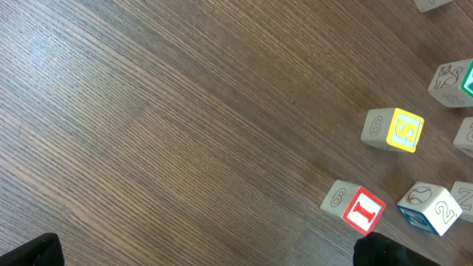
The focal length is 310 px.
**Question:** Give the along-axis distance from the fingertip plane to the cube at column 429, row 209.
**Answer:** Around 5.2 inches.

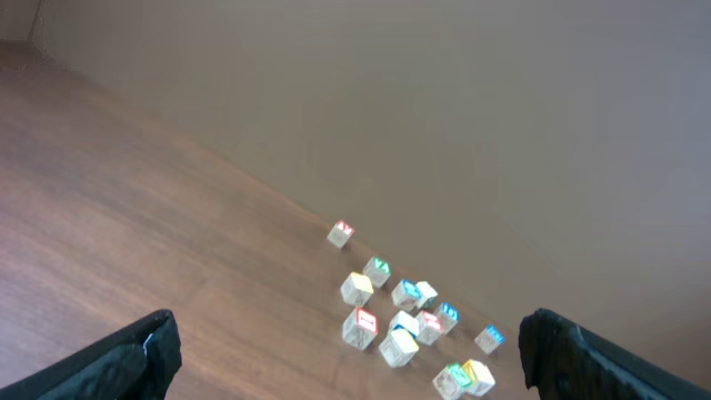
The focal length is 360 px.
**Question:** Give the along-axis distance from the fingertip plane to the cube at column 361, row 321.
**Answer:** Around 9.5 inches.

